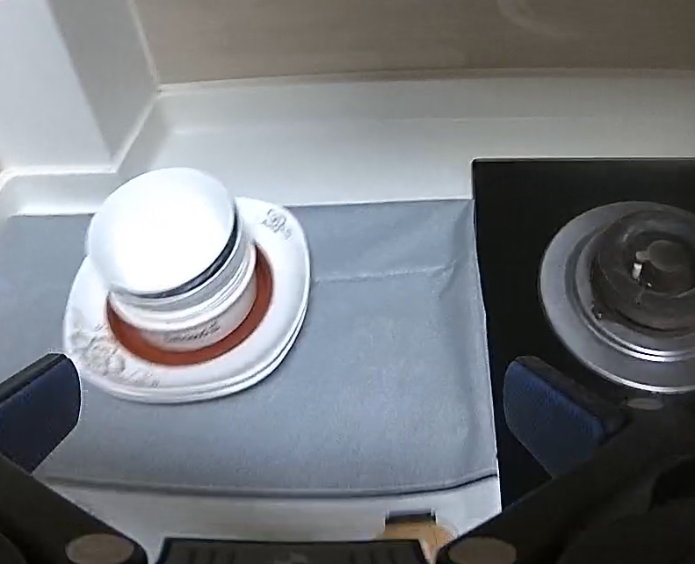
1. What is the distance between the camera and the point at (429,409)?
About 47.6cm
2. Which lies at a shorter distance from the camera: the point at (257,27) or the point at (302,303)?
The point at (302,303)
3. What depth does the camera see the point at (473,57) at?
About 66.4cm
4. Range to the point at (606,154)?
About 64.1cm
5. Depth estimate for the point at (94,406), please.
About 50.4cm
